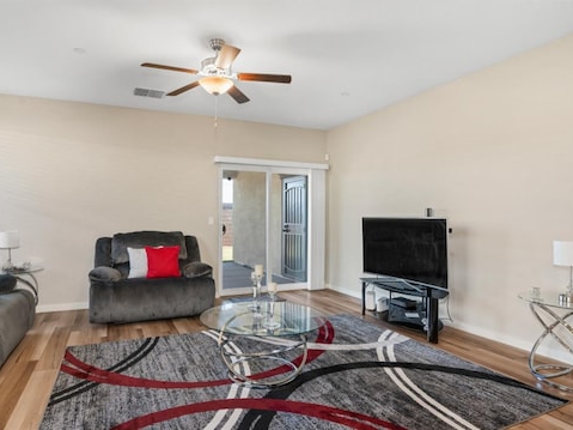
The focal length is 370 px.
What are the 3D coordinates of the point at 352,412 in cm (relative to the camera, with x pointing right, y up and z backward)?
(42, -126, -242)

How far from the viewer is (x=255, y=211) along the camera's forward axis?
612cm

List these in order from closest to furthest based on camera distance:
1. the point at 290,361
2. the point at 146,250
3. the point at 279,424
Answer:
the point at 279,424 → the point at 290,361 → the point at 146,250

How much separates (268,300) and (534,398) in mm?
2420

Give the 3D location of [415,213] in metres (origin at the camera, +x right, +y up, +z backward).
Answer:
(1.63, 0.02, -4.85)

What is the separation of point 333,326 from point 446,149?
7.96ft

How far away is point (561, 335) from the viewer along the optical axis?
3411mm

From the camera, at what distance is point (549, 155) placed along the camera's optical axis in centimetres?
350

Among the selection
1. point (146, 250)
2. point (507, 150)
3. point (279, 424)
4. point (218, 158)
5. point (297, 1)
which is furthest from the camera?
point (218, 158)

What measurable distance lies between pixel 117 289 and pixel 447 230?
3.65m

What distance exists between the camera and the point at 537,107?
3.58m

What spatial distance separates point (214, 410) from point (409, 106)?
422cm

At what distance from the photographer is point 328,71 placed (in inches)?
156

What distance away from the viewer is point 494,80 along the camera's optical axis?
12.8 ft

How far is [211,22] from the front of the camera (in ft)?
9.50

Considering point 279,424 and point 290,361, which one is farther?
point 290,361

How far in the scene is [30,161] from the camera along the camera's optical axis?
15.1 feet

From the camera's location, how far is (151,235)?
488 cm

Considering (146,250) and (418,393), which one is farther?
(146,250)

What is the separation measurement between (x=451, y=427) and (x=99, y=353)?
2.83 metres

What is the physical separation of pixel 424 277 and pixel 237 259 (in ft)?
9.68

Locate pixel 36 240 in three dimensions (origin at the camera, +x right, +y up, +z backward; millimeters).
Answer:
(-3236, -325, -4622)

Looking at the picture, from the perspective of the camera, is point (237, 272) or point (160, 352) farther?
point (237, 272)
